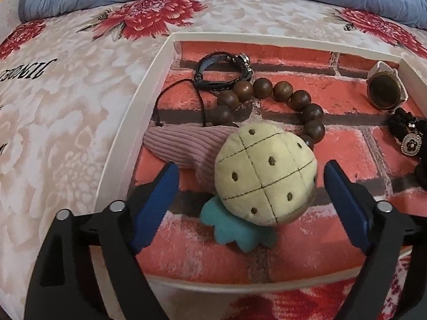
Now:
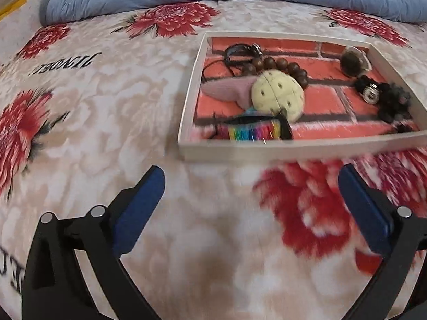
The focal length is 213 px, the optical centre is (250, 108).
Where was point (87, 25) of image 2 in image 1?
[61, 22]
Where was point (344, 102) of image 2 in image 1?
[376, 157]
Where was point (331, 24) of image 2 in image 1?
[346, 27]
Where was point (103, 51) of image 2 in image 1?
[59, 58]
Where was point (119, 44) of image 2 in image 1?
[79, 48]
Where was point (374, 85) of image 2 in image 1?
[412, 125]
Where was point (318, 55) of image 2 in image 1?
[335, 72]
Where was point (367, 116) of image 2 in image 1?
[404, 179]
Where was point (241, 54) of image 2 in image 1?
[221, 68]
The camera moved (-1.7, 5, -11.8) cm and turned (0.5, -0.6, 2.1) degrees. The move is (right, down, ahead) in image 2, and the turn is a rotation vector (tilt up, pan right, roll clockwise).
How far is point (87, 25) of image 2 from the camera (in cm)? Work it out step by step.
In image 1: (61, 22)
Lens distortion: too large to triangulate
Depth by eye ≈ 52.6 cm
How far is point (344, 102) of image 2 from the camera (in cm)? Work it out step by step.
In image 1: (376, 157)
Lens distortion: too large to triangulate
Depth by eye ≈ 28.0 cm
